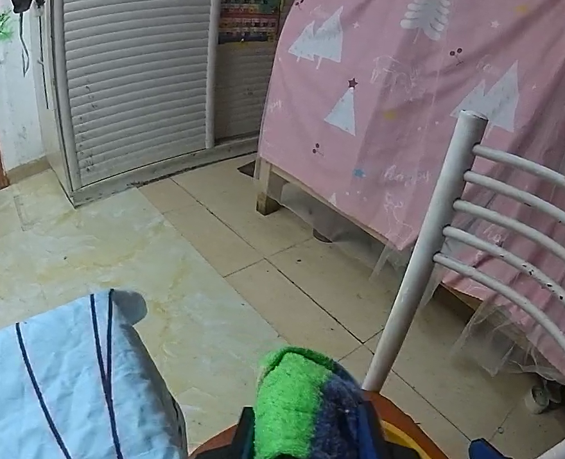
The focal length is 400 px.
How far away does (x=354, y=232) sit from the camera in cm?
149.7

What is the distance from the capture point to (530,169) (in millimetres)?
353

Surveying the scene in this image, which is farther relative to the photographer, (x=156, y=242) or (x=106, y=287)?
(x=156, y=242)

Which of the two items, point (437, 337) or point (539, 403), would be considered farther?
point (437, 337)

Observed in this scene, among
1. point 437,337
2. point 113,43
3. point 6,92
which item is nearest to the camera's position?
point 437,337

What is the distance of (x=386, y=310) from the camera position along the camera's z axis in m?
1.31

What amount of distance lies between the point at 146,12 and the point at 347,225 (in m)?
1.25

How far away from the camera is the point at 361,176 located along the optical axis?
123.9 cm

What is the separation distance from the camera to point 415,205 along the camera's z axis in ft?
3.73

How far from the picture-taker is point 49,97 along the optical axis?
1.43 m

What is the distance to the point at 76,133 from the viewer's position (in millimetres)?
1520

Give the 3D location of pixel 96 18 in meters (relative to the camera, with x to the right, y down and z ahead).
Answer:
(-0.739, -0.897, 1.313)

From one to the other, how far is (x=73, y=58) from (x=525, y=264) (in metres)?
1.65

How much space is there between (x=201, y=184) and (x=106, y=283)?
74.7 cm

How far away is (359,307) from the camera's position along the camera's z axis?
1.31 metres

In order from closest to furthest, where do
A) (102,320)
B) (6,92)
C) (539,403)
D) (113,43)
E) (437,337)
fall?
(102,320), (539,403), (437,337), (113,43), (6,92)

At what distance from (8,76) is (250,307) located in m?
1.78

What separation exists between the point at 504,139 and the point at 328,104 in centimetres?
57.8

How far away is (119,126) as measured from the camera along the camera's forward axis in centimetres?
164.6

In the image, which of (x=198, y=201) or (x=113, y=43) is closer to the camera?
(x=113, y=43)

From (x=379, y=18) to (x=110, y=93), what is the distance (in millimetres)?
1111

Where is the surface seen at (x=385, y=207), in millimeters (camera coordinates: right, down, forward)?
(318, -77, 1209)

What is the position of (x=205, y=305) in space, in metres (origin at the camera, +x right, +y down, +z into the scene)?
(-0.251, 0.241, 1.254)
